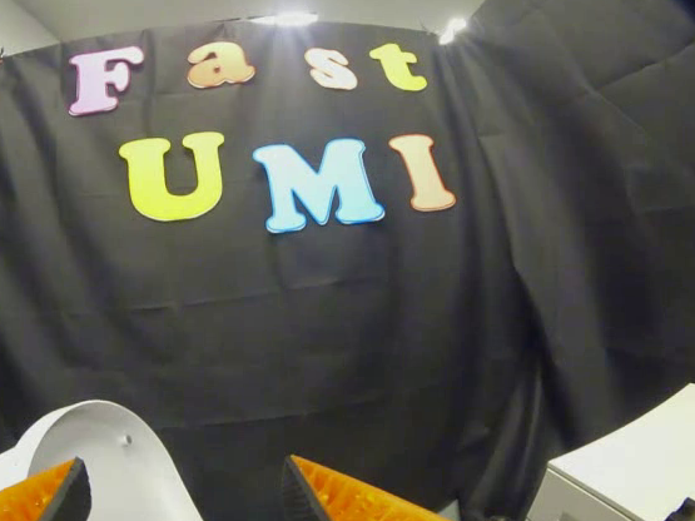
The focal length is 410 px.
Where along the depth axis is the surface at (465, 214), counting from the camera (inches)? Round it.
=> Estimated at 53 inches.
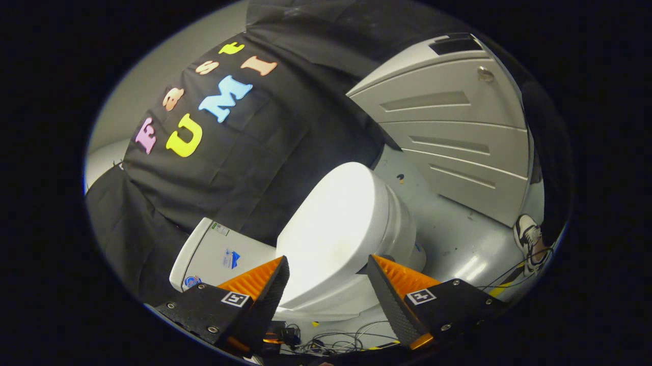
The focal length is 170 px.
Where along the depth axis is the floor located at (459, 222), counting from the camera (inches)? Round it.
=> Estimated at 17 inches.
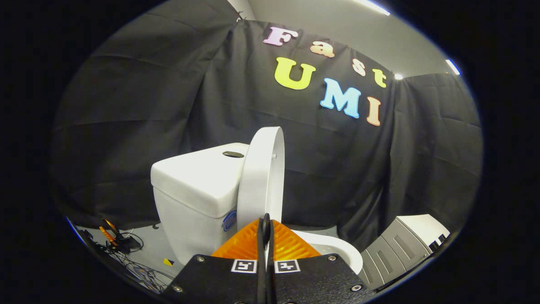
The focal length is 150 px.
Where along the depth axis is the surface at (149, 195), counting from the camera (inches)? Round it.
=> Estimated at 26 inches.
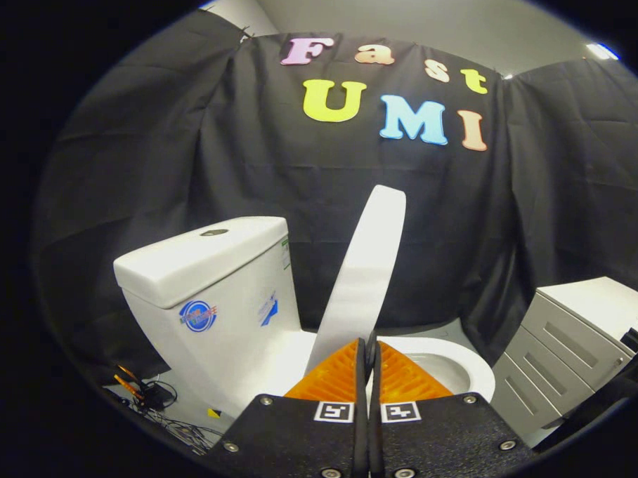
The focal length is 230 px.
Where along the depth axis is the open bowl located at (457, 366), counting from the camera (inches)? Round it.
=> Estimated at 13 inches.
